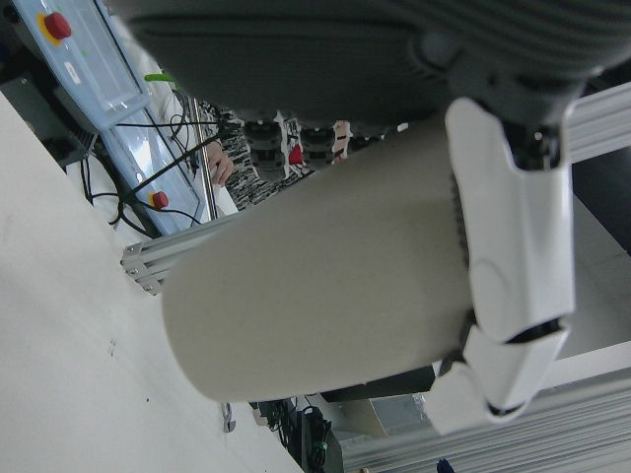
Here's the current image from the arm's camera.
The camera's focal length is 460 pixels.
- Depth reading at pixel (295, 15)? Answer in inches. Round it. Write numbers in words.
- three inches
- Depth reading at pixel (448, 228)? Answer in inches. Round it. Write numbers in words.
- four inches
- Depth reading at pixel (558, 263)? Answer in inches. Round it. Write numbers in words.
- three inches
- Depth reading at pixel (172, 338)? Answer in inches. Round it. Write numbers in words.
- five inches
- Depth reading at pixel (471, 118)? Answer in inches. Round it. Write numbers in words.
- three inches
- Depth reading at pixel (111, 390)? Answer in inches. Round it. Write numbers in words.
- nineteen inches
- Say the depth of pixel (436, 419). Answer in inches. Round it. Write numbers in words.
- five inches
